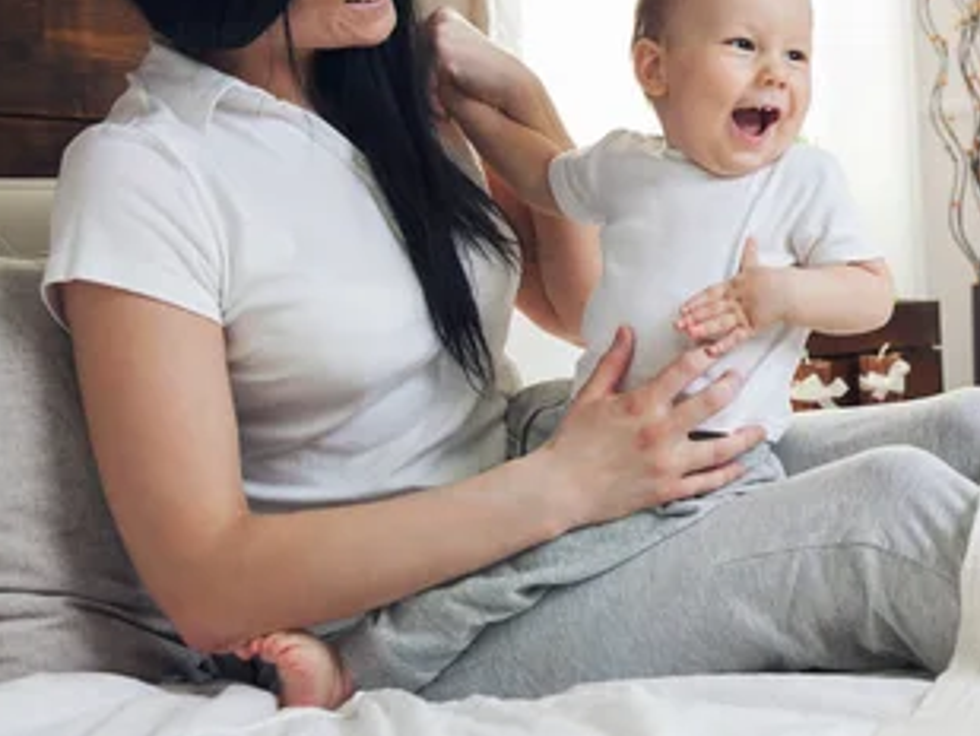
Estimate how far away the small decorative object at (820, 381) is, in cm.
339.2
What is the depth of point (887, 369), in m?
3.447
